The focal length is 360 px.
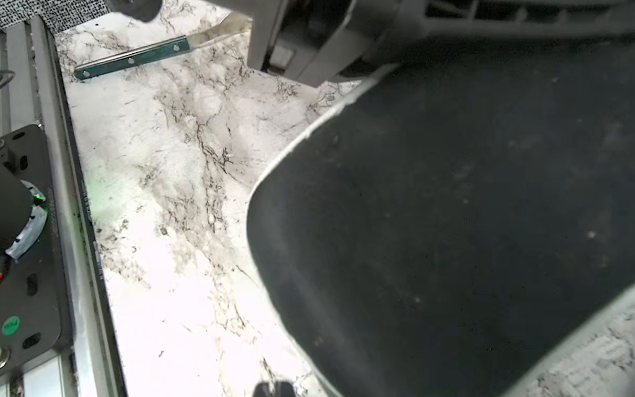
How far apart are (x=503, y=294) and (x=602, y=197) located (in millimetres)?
33

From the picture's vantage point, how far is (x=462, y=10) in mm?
88

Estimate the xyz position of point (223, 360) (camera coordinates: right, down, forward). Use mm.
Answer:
(-53, 84, 193)

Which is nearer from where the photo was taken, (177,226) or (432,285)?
(432,285)

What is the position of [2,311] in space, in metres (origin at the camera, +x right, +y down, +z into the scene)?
(-0.194, 0.065, 0.197)

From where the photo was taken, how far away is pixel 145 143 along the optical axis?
292mm

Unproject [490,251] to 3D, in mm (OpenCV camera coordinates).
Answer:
(43, 13, 96)

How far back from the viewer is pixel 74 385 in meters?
0.19

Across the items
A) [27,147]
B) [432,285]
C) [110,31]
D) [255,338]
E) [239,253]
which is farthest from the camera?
[110,31]

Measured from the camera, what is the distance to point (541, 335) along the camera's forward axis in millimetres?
92

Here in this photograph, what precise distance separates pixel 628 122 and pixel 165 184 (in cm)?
25.5

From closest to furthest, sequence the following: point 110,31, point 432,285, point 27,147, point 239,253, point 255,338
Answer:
point 432,285
point 255,338
point 239,253
point 27,147
point 110,31

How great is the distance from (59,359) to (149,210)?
103 mm

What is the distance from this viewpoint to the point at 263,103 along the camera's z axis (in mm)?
312

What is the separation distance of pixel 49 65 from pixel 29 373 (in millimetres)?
313

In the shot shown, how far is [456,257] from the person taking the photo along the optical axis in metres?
0.10

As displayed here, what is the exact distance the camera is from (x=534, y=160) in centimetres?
9.9

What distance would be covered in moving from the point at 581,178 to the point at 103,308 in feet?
0.79

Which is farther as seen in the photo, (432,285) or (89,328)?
(89,328)

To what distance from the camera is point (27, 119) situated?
1.000ft

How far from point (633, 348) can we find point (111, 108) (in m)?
0.40

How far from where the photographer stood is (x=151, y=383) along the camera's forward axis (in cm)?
18.7

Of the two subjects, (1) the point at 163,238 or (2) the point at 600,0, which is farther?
(1) the point at 163,238
